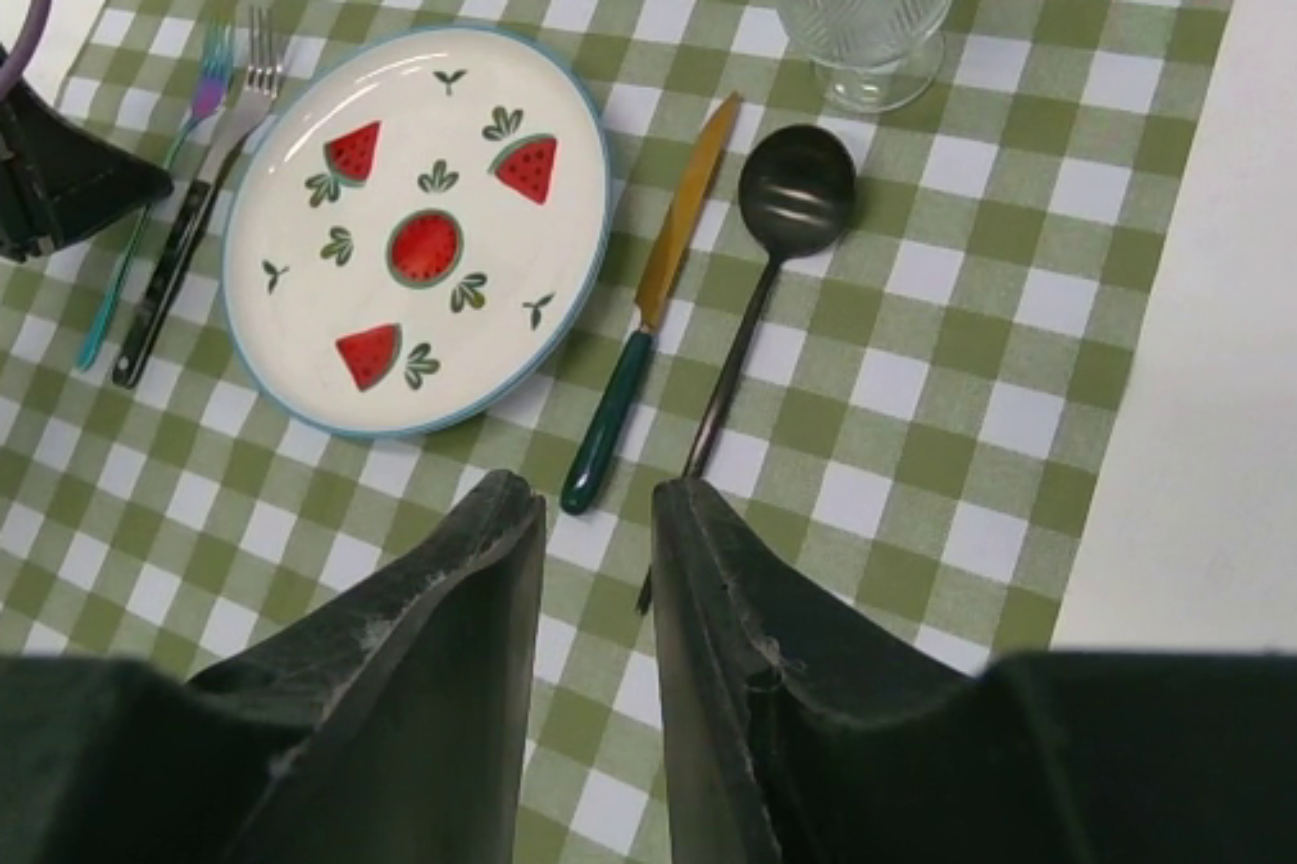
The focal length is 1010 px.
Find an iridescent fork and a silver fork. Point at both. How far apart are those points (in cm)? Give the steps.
Iridescent fork: at (216, 65), depth ~ 56.5 cm
Silver fork: at (262, 85), depth ~ 54.8 cm
Gap across the image ~ 3.6 cm
Depth gap = 56.5 - 54.8 = 1.7 cm
Distance = sqrt(gap across the image**2 + depth gap**2) = sqrt(3.6**2 + 1.7**2) = 4.0 cm
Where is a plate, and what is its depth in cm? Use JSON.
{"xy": [416, 239], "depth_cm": 47.9}
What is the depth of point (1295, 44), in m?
0.38
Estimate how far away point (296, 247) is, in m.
0.50
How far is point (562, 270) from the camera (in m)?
0.44
